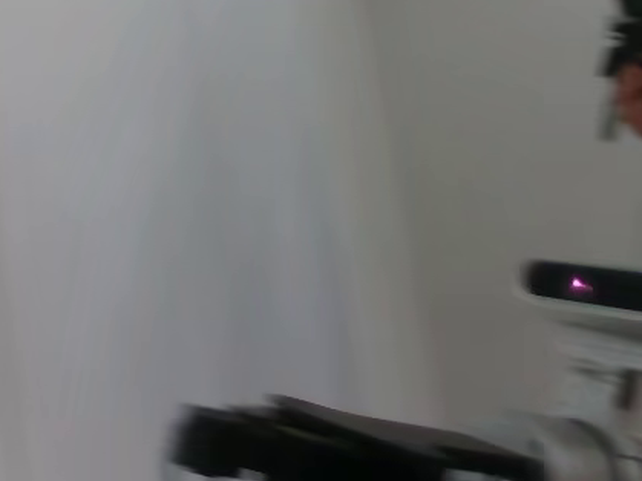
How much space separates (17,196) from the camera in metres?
0.71

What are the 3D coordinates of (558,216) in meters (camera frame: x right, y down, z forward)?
(0.411, -0.041, 1.610)

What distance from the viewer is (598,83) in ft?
5.27

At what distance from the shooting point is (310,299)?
1.20m

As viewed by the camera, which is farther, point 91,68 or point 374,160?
point 374,160

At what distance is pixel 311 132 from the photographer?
1.33 metres

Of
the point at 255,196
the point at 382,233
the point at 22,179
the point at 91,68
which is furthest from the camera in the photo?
the point at 382,233

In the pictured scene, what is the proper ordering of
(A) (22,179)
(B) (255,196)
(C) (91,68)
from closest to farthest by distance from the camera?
(A) (22,179), (C) (91,68), (B) (255,196)

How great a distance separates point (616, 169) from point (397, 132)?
0.39m

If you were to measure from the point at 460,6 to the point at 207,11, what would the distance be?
741mm

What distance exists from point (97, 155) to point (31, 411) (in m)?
0.24

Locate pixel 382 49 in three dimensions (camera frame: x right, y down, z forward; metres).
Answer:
(0.115, -0.359, 1.739)

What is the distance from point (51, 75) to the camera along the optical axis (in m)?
0.78

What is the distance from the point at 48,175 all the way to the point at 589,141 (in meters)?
1.10

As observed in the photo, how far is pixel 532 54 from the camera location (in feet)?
5.40

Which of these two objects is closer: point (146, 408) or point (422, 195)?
point (146, 408)

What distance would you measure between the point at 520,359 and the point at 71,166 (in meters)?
1.03

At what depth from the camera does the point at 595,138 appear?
1.60 m

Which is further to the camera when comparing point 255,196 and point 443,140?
point 443,140

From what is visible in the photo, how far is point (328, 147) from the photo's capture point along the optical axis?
1.38 metres

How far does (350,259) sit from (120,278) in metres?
0.59

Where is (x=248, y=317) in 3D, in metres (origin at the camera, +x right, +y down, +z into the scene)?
(-0.079, 0.085, 1.028)

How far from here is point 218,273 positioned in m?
0.98
